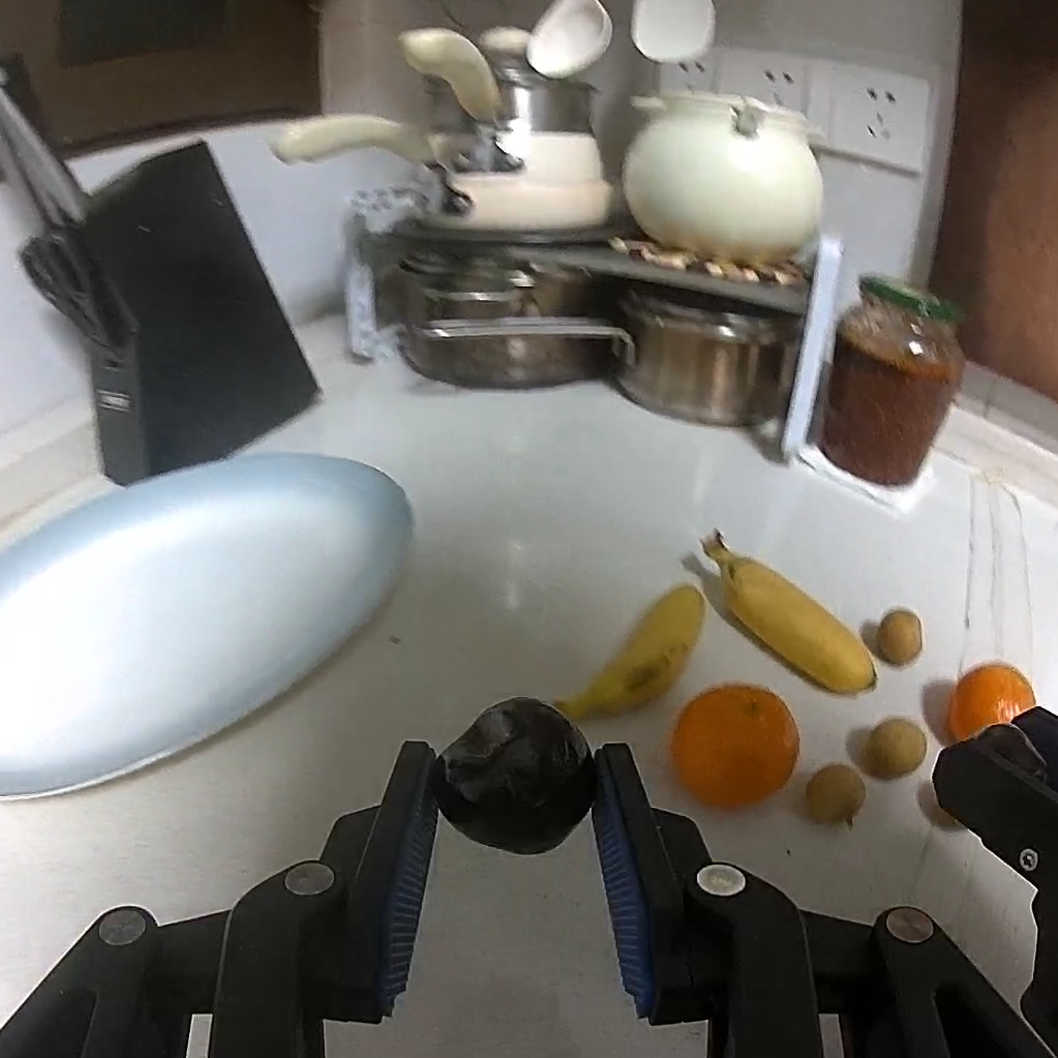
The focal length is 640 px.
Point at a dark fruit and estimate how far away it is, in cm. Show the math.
Location: (518, 777)
Edges: (465, 834), (574, 725)
Apparent size = √((574 − 465)² + (834 − 725)²) = 154 px
Physical size ≈ 2.8 cm
Distance from the camera = focal length × physical size / apparent size = 640 × 2.8 / 154 = 11.6 cm
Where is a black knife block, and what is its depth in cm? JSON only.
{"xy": [197, 357], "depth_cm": 36.5}
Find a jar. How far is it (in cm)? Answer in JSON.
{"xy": [897, 362], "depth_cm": 35.0}
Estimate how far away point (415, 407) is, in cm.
48.7
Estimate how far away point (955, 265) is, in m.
0.37
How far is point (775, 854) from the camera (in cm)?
20.4
